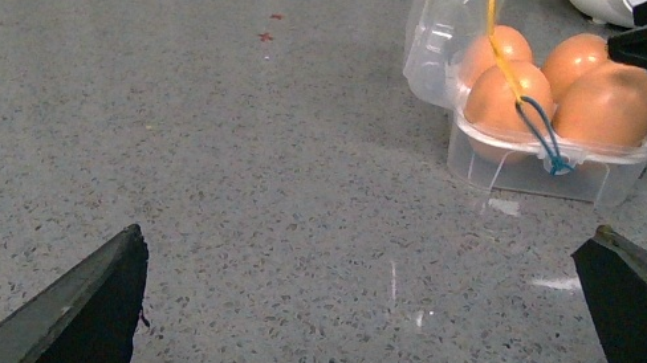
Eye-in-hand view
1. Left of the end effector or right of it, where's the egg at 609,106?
right
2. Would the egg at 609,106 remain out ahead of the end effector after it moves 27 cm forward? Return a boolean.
false
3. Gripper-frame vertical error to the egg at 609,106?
down by 4.4 cm
